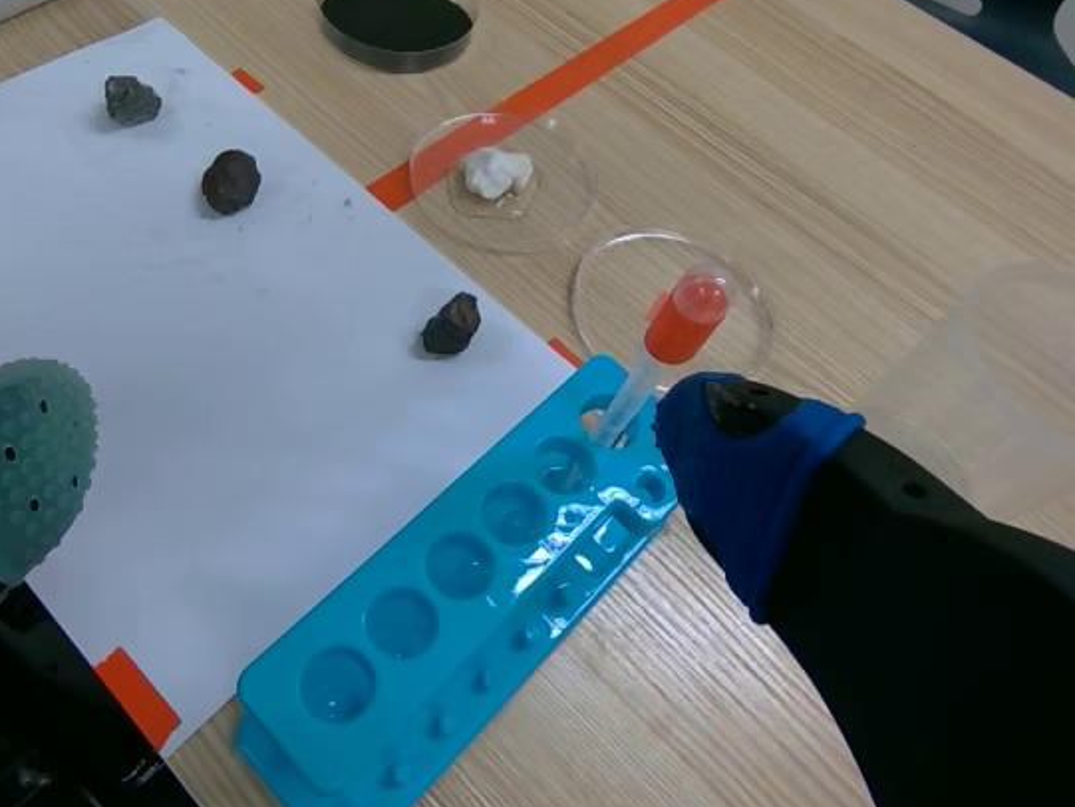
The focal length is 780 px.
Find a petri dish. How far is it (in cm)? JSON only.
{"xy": [533, 219], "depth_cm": 37.3}
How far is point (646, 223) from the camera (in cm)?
38.2
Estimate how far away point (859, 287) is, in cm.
37.9
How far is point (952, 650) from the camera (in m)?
0.070
